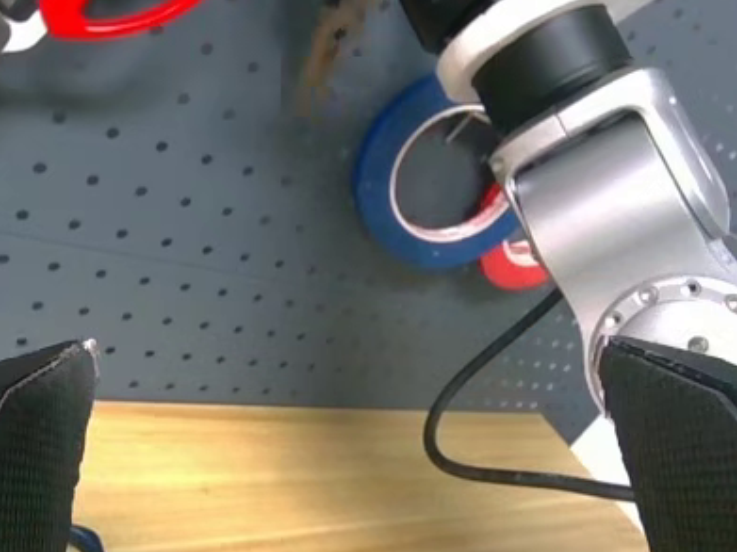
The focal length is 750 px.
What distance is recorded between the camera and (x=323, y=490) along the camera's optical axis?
0.447 m

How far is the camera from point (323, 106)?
1.156ft

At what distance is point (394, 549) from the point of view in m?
0.446

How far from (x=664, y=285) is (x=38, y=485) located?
19.1 cm

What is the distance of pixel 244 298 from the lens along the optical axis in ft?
1.357

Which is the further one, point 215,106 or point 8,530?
point 215,106

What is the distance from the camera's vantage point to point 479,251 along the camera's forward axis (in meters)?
0.448

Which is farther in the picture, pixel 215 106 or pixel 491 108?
pixel 215 106

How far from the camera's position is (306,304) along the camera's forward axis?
441mm

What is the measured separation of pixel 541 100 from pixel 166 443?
0.281m

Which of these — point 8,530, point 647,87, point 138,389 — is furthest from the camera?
point 138,389

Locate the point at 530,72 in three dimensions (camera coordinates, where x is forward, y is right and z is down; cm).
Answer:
(23.4, 4.8, -6.2)

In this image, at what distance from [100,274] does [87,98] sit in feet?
0.317

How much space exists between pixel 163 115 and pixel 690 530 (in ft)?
0.916

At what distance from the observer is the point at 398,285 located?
18.49 inches

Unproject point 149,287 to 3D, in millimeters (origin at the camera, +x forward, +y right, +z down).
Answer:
(375, -114, 6)

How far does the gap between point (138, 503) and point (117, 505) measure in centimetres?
1.1

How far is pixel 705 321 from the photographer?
219 mm

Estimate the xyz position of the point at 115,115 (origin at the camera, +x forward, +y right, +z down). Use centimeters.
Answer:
(30.4, -10.7, -6.8)

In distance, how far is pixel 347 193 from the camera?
398mm

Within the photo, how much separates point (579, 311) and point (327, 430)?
11.28 inches

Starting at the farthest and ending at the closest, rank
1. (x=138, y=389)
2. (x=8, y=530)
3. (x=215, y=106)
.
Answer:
(x=138, y=389)
(x=215, y=106)
(x=8, y=530)

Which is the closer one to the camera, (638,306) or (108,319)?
(638,306)
